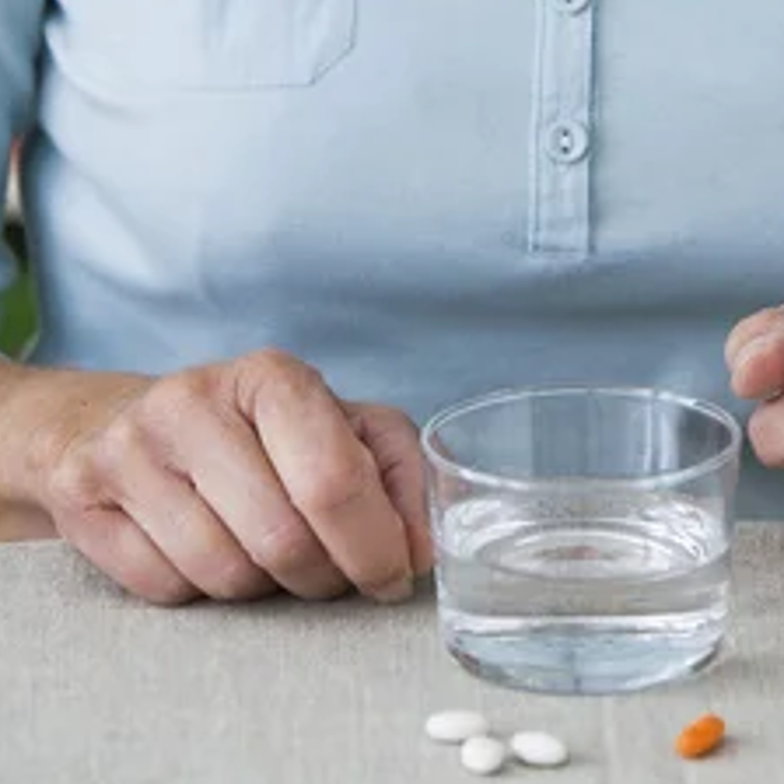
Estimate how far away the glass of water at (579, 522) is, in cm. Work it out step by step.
Edges: (431, 532), (733, 532)
Physical size ≈ 8.3 cm
Size in the image = 733 - 431 = 302 px
Focal length ≈ 5220 px
Depth = focal length · physical size / size in the image = 5220 · 8.3 / 302 = 143.5 cm
